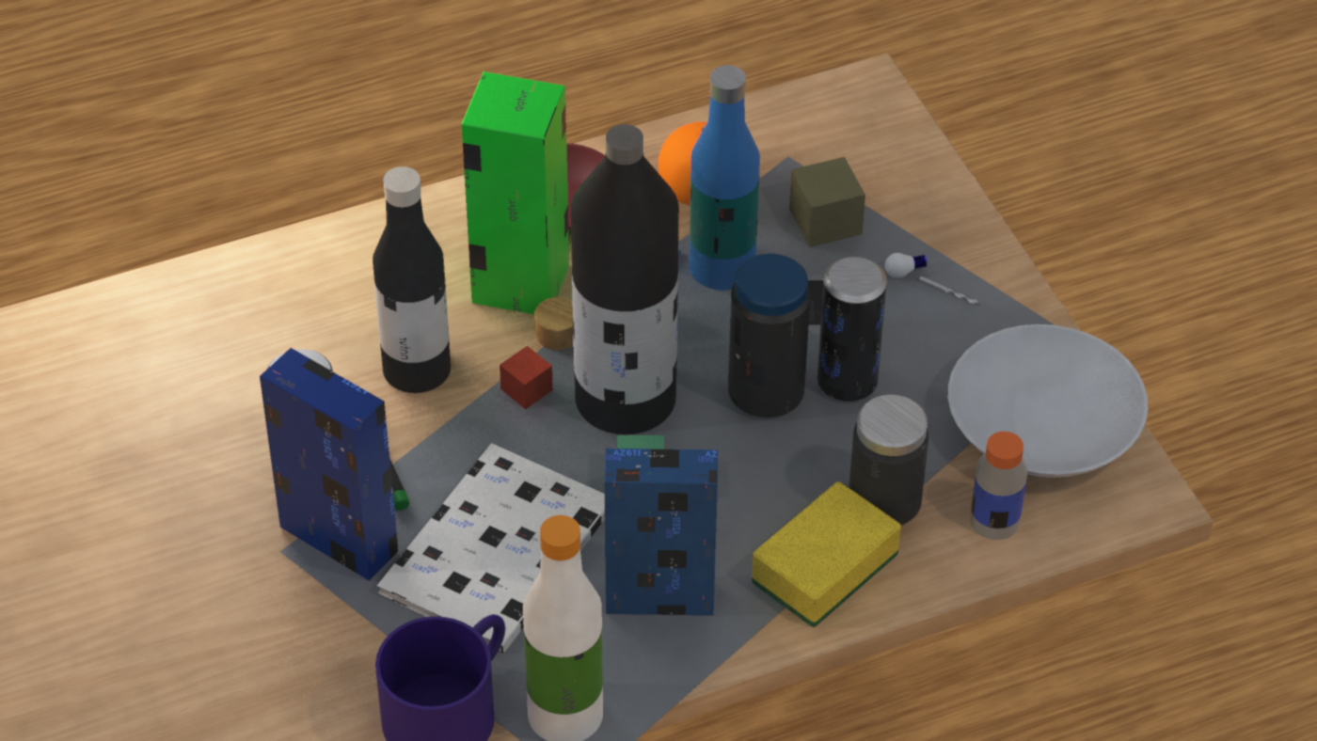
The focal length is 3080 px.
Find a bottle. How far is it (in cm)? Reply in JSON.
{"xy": [723, 185], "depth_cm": 265.9}
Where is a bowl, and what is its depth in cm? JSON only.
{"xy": [1050, 397], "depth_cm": 266.9}
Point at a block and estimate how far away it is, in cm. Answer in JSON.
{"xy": [526, 377], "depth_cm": 264.3}
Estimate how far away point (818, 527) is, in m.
2.526
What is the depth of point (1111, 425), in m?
2.639
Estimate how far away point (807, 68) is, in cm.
388.4
